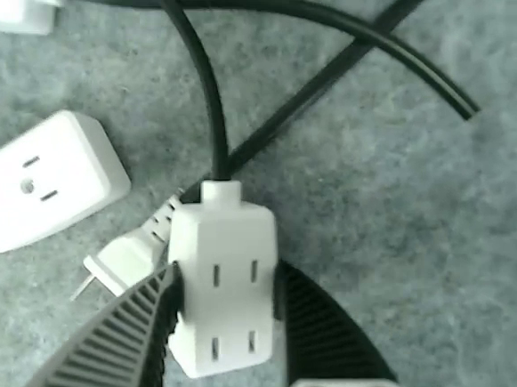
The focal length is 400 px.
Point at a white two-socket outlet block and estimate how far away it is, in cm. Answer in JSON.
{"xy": [219, 310], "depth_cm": 10.7}
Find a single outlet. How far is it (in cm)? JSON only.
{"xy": [36, 189], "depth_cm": 12.1}
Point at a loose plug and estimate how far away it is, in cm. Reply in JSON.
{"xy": [125, 258], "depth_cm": 12.6}
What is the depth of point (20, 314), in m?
0.152
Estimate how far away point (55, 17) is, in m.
0.127
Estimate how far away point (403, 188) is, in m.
0.113
